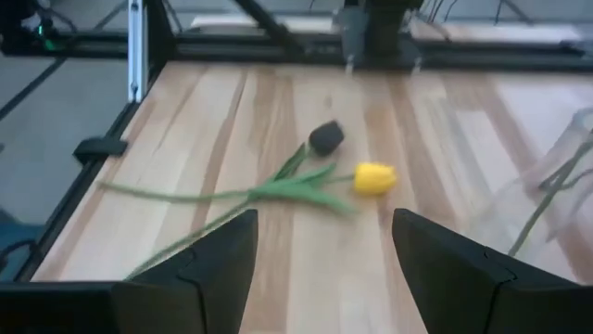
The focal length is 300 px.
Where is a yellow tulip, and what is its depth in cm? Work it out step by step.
Position in the image: (375, 176)
Opposite edges: (354, 178), (397, 178)
Size in the image = 397 - 354 = 43 px
Real size ~ 4.4 cm
Distance = focal length * real size / size in the image = 300 * 4.4 / 43 = 30.7 cm
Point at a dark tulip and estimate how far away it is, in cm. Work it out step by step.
Position in the image: (326, 137)
Opposite edges: (312, 148), (341, 129)
Size in the image = sqrt((341 - 312)**2 + (148 - 129)**2) = 35 px
Real size ~ 4.1 cm
Distance = focal length * real size / size in the image = 300 * 4.1 / 35 = 35.1 cm
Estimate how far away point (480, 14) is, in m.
2.598
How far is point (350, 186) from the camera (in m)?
0.338
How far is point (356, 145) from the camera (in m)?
0.381
